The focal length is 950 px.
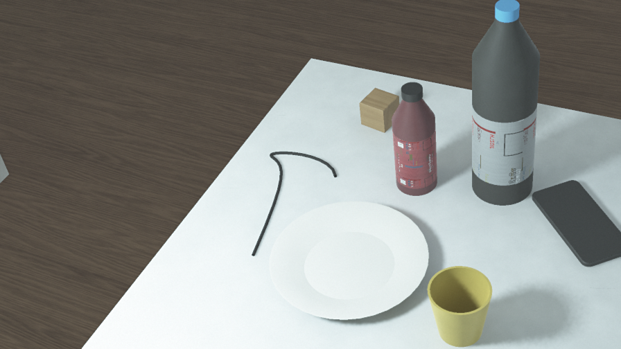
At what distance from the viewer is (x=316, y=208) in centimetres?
138.6

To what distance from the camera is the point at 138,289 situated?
1335 millimetres

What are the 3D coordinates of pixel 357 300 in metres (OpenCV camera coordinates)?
(0.062, 0.168, 1.267)

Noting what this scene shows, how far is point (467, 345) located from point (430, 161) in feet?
0.965

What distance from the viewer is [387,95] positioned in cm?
152.4

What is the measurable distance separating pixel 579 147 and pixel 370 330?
1.523 feet

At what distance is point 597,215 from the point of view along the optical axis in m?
1.330

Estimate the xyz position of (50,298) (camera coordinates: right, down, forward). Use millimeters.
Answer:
(-686, 327, 2515)

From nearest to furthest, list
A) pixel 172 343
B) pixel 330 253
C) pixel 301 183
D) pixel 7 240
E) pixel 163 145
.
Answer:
pixel 172 343, pixel 330 253, pixel 301 183, pixel 7 240, pixel 163 145

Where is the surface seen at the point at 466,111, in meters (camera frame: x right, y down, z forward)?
(0.252, -0.102, 1.543)

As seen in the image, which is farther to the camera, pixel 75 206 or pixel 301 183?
pixel 75 206

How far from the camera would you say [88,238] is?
2.667m

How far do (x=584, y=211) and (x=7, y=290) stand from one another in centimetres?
172.6

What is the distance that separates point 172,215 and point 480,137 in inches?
60.24

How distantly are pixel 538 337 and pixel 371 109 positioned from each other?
479mm

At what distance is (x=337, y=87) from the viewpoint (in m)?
1.630

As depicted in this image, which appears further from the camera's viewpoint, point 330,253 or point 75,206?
point 75,206

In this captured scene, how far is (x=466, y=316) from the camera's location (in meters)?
1.142

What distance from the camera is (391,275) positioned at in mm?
1295

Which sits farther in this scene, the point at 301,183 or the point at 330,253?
the point at 301,183

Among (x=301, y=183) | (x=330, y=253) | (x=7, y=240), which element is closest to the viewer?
(x=330, y=253)

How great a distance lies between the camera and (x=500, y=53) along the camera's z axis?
1216 millimetres

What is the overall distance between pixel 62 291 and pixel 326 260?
1.393m
